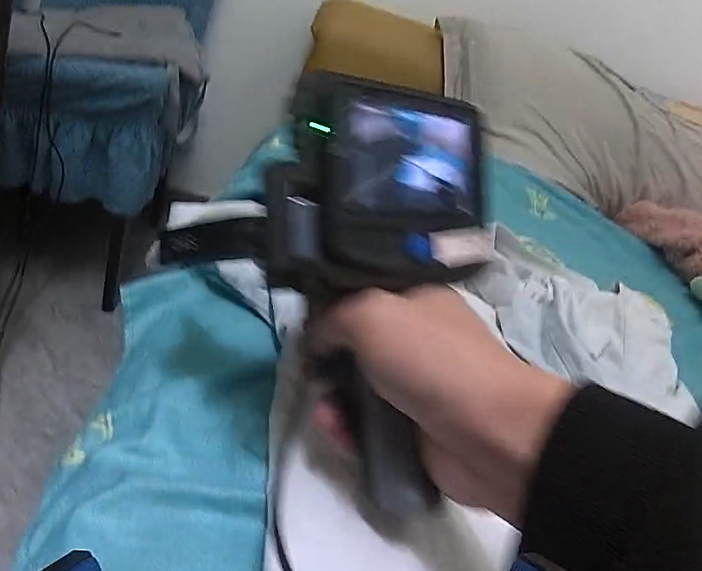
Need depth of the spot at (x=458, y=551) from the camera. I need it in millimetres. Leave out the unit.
296
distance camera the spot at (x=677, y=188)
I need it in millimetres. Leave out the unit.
1077
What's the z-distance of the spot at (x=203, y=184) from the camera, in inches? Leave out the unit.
54.1
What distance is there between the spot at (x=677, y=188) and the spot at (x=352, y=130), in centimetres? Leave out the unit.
106.4
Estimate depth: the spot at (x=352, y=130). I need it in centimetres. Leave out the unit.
22.1
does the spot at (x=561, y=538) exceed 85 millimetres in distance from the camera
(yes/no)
yes
